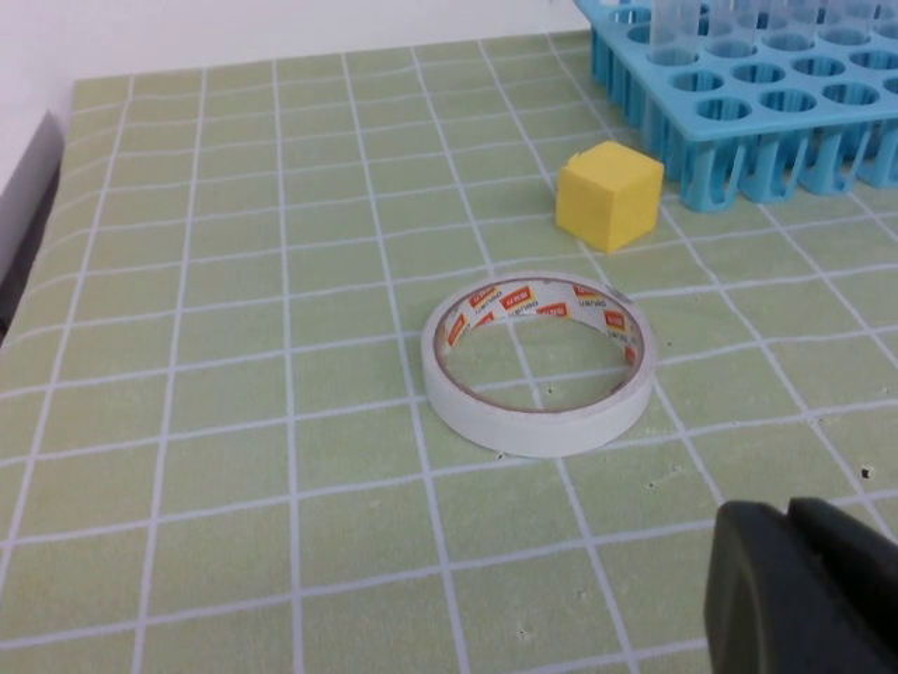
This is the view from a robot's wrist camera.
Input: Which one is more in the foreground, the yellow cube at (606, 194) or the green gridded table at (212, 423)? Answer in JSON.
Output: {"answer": "green gridded table"}
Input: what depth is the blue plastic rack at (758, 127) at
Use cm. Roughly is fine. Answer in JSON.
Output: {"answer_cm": 40}
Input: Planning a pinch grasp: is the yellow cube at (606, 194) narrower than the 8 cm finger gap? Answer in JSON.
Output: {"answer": true}
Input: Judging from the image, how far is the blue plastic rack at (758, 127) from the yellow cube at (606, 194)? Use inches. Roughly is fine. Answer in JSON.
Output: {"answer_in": 3}
